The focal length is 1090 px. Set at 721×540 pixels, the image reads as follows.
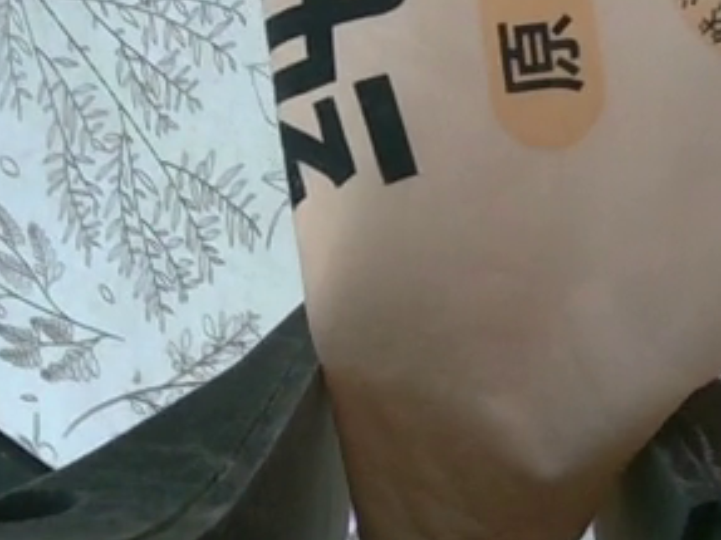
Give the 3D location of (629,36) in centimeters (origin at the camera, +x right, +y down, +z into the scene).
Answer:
(2.5, -2.2, 9.8)

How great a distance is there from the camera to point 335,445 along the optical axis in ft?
0.376

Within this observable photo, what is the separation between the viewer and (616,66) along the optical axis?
0.099 metres

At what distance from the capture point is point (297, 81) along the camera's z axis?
0.357 feet

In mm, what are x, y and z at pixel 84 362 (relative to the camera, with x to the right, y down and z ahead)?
(-65, 21, 269)

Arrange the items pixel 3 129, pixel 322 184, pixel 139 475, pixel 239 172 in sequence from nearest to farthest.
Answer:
1. pixel 139 475
2. pixel 322 184
3. pixel 239 172
4. pixel 3 129

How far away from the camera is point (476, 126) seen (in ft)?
0.336

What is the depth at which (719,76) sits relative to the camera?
0.096 meters

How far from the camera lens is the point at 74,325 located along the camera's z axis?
0.888 feet

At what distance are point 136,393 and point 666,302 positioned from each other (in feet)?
0.594

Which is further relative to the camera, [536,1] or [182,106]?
[182,106]

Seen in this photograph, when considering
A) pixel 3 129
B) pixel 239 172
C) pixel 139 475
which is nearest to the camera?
pixel 139 475

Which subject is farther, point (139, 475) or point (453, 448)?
point (453, 448)

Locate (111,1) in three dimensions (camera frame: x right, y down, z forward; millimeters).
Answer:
(-59, -65, 264)

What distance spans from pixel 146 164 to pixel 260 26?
44mm

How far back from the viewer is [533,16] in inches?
3.98

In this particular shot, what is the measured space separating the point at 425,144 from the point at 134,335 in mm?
168

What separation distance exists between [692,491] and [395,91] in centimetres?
4.7

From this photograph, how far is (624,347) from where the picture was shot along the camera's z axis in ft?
0.329

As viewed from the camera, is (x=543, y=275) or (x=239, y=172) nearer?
(x=543, y=275)

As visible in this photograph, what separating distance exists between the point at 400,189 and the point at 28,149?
19.7cm

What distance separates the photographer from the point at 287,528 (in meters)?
0.091
